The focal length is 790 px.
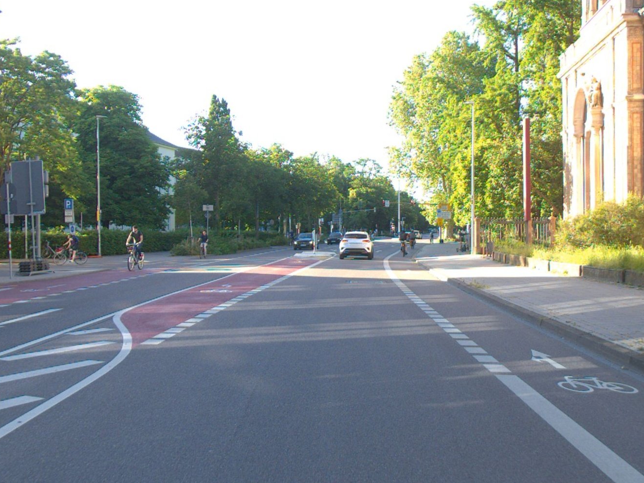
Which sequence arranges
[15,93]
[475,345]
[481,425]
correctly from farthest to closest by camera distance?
[15,93], [475,345], [481,425]

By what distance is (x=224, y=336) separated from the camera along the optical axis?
1158cm

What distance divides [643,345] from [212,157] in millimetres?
53120

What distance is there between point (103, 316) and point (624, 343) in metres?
8.67

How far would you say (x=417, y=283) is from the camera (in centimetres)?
2344

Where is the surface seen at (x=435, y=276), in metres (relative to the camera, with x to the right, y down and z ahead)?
(3.89, 1.13, 26.88)

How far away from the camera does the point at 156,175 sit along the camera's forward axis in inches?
2581

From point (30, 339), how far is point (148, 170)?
55.0m

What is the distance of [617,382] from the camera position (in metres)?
8.40

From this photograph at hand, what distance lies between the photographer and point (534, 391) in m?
7.81

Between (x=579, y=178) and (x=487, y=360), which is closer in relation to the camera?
(x=487, y=360)

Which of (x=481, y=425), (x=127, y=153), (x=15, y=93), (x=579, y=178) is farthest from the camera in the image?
(x=127, y=153)

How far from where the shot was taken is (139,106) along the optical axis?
68.5 m

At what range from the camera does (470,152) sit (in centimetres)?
4814

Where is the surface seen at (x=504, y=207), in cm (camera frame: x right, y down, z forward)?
(1127, -198, 4839)

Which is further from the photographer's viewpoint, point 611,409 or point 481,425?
point 611,409

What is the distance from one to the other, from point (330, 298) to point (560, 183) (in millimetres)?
32907

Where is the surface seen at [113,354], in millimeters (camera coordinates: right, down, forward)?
(-2577, 1336, 9755)

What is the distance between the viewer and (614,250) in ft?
77.3

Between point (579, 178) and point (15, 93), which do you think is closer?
point (579, 178)

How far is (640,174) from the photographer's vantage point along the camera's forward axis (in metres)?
32.4

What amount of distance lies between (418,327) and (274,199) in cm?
6574

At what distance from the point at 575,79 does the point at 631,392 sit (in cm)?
3641
